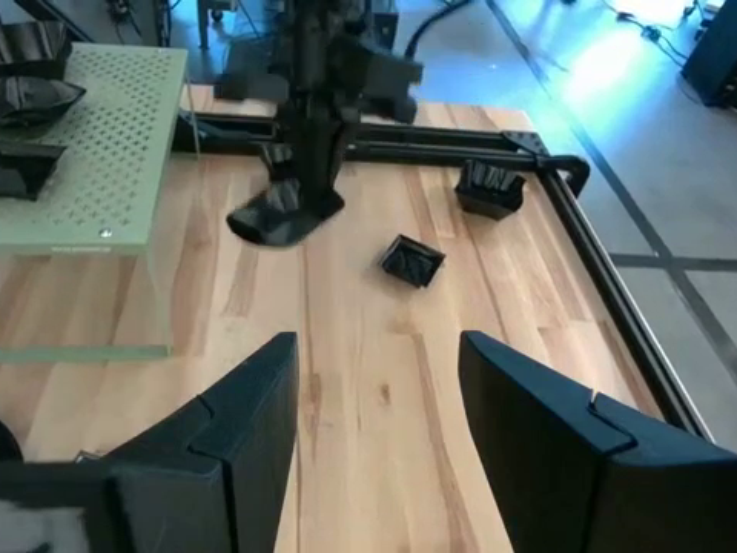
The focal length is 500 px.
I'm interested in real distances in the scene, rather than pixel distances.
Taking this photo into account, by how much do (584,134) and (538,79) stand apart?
1.973 ft

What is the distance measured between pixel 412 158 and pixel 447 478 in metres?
0.455

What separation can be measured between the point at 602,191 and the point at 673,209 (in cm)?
31.7

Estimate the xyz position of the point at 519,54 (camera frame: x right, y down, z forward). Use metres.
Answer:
(0.980, -1.446, 3.275)

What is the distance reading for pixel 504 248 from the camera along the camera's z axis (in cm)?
63.8

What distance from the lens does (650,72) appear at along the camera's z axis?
3.351 m

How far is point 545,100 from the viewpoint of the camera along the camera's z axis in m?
2.866

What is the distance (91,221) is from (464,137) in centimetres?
57.0

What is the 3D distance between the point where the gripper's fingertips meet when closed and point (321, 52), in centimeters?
33.0

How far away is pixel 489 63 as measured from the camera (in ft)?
10.207

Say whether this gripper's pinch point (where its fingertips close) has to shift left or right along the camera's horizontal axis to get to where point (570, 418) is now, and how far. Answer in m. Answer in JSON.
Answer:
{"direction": "right", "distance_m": 0.023}

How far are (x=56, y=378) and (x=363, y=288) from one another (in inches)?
12.27

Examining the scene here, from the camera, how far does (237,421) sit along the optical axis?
6.6 centimetres

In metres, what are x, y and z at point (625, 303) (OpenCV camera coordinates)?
(0.295, 0.031, 0.588)

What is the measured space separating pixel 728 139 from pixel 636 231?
127.9cm

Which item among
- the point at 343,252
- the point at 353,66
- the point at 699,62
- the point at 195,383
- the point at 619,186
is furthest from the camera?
the point at 699,62

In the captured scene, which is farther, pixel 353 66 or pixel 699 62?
pixel 699 62

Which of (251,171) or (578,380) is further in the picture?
(251,171)

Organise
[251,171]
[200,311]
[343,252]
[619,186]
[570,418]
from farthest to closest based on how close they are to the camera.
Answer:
1. [619,186]
2. [251,171]
3. [343,252]
4. [200,311]
5. [570,418]

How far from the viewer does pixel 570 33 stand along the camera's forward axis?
12.075 feet

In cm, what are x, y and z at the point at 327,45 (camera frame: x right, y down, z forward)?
(-3.2, -17.7, 37.7)

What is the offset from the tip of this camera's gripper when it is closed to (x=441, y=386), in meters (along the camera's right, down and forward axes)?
(0.065, 0.089, 0.380)

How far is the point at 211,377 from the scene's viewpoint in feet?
1.497

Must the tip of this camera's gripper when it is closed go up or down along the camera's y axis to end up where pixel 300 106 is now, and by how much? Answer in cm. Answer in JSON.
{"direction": "up", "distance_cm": 15.3}

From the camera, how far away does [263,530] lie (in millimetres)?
77

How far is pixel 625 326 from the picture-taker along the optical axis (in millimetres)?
569
